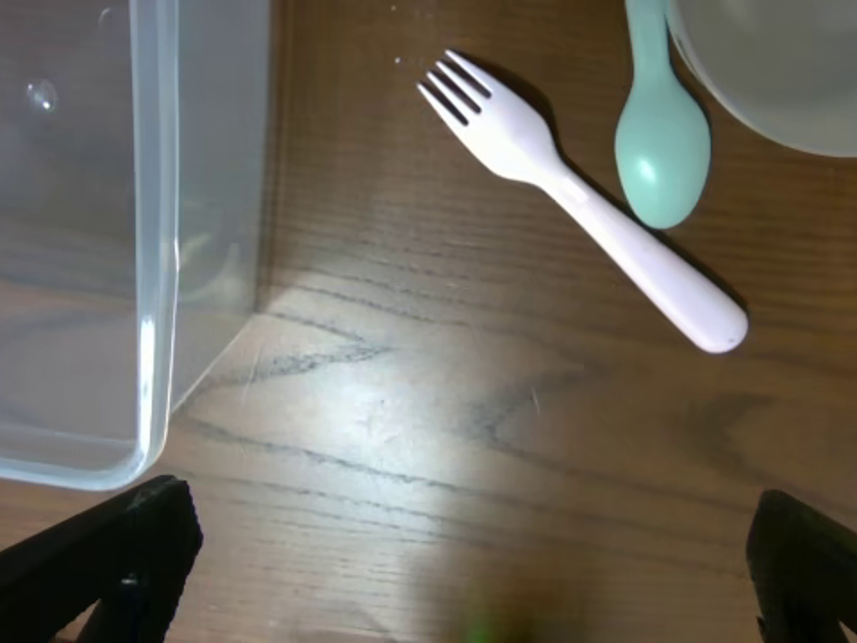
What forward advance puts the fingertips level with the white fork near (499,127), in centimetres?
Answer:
14 centimeters
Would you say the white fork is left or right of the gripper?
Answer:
right
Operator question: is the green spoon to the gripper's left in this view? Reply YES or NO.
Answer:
NO
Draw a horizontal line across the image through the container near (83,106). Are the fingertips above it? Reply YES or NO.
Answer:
NO
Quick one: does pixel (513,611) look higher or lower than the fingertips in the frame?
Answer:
lower
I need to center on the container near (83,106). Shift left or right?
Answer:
left
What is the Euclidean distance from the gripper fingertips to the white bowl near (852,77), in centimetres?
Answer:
21 centimeters
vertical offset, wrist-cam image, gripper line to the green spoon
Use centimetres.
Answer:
up 5 centimeters
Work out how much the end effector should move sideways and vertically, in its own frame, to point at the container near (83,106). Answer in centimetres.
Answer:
left 15 centimeters; up 5 centimeters
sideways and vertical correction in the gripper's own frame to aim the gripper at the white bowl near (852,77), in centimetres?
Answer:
right 13 centimeters; up 6 centimeters
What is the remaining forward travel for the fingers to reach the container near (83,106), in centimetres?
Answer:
16 centimeters
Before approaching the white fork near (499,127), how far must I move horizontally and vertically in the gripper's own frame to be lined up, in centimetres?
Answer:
right 1 centimeter and up 5 centimeters
